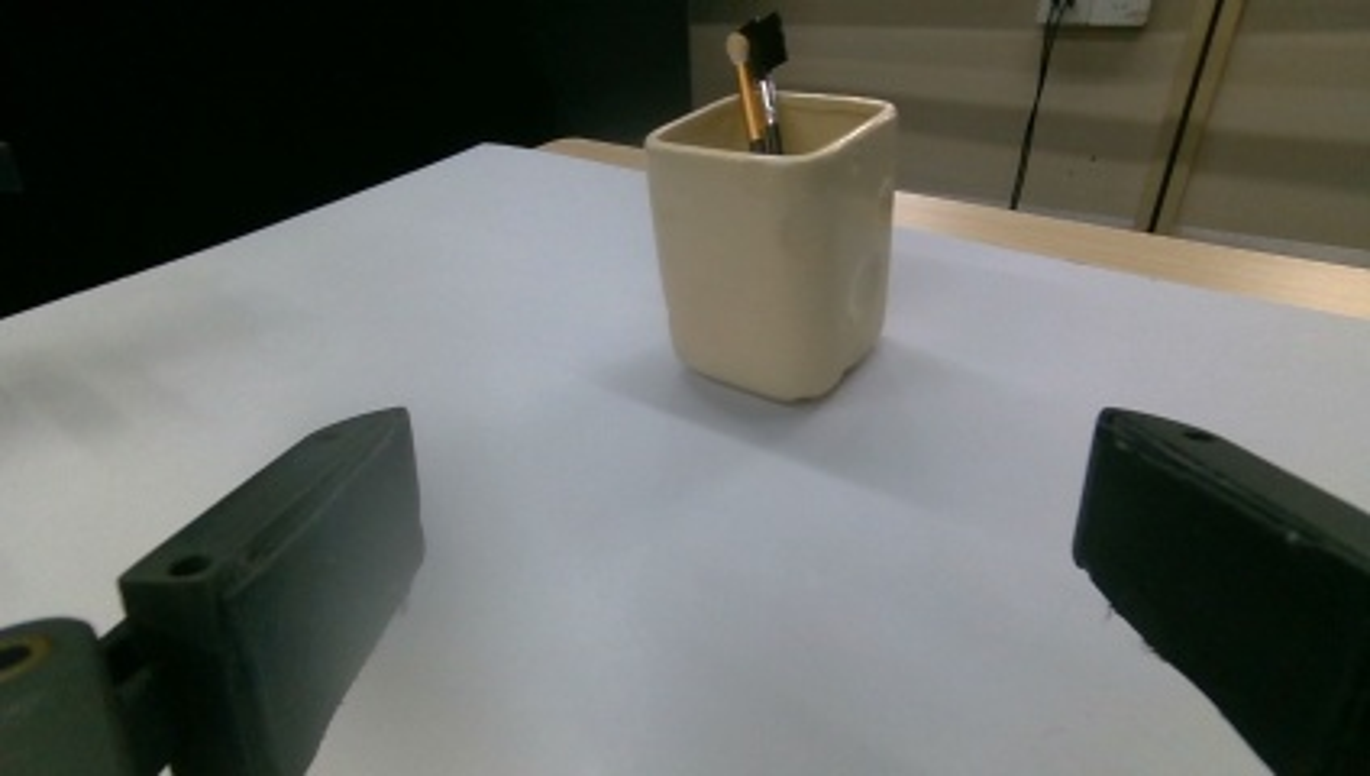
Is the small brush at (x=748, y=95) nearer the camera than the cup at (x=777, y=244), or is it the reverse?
cup
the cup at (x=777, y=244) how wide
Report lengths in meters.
0.098
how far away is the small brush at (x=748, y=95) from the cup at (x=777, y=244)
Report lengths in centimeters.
9.3
